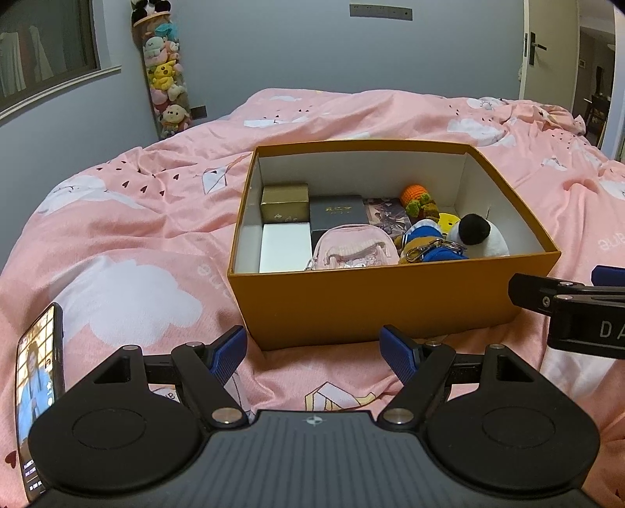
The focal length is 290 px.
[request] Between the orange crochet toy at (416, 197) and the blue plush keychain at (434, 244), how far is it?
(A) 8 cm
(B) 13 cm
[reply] (B)
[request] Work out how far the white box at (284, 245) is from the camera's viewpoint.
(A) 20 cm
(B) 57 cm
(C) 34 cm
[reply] (C)
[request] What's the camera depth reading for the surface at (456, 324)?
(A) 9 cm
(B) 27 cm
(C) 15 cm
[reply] (B)
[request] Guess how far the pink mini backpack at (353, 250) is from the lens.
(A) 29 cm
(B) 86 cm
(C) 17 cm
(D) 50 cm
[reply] (A)
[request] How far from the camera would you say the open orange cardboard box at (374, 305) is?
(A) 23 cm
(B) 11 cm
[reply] (A)
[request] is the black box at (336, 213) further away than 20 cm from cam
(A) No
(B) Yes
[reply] (B)
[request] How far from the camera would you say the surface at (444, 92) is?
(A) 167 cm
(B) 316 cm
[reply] (A)
